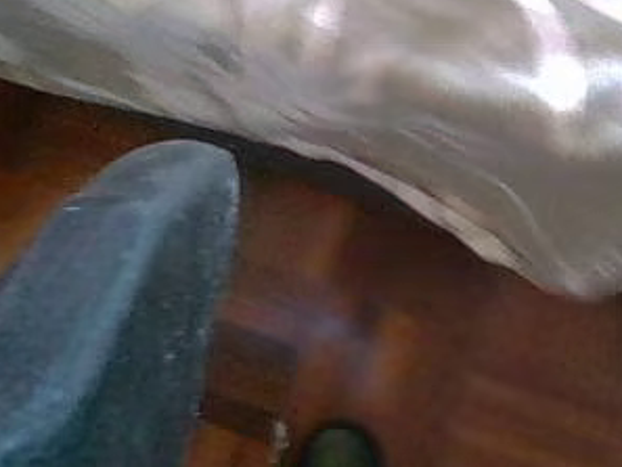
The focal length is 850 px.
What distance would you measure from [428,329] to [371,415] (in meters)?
0.08

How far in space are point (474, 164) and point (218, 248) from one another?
22.1 centimetres

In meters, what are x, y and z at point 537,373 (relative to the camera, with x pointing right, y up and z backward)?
(0.184, -0.114, -0.689)

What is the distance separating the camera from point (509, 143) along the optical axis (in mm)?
284

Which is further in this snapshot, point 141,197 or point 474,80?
point 474,80

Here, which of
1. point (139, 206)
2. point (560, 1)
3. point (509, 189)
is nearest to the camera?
point (139, 206)

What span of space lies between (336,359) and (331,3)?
465 millimetres

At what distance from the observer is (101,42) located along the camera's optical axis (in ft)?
1.14

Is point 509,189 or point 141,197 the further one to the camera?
point 509,189

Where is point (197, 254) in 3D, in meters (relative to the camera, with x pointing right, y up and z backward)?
(-0.011, -0.002, -0.087)

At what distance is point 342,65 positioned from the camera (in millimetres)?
289

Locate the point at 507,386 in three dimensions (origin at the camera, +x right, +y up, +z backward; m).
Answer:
(0.160, -0.124, -0.692)

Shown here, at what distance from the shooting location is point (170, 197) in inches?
3.21

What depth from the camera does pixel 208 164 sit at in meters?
0.09

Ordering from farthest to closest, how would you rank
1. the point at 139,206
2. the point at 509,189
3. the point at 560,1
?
the point at 509,189 → the point at 560,1 → the point at 139,206

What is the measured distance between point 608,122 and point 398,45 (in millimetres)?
74

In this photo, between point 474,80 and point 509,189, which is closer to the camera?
point 474,80

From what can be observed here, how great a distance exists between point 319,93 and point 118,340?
0.25 m

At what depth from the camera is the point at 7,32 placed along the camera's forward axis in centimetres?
37.2

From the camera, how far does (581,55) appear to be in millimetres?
257

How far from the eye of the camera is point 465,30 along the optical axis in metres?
0.26

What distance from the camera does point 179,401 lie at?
86 mm
